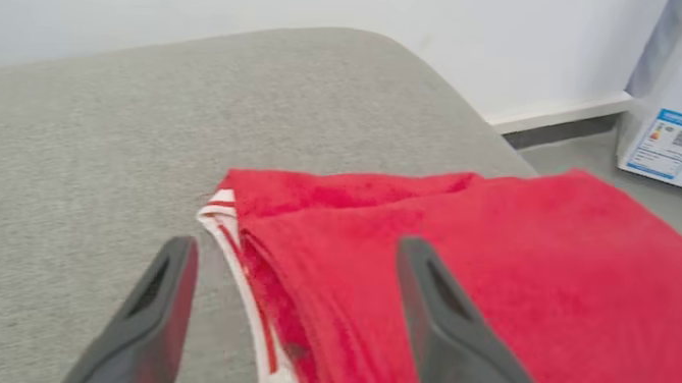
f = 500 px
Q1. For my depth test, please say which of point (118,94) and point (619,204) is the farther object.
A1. point (118,94)

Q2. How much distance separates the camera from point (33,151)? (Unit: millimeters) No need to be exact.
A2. roughly 268 mm

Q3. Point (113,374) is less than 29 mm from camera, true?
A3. no

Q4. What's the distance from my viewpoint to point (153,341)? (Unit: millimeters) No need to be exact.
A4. roughly 78 mm

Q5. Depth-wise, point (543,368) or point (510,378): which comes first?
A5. point (510,378)

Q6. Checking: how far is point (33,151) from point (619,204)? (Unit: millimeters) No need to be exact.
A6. roughly 307 mm

